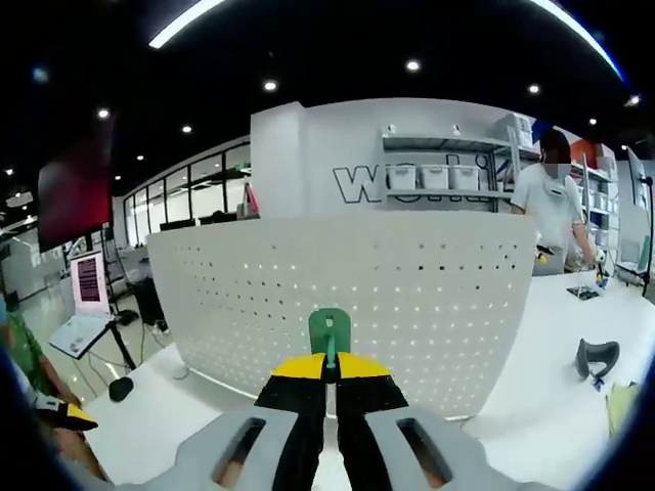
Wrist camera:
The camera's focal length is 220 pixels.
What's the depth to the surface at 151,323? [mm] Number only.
1847

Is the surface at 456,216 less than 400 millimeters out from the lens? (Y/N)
Y

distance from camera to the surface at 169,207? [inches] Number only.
160.6

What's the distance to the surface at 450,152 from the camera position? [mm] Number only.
2182

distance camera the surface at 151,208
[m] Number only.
4.202

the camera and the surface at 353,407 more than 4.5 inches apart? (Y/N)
N

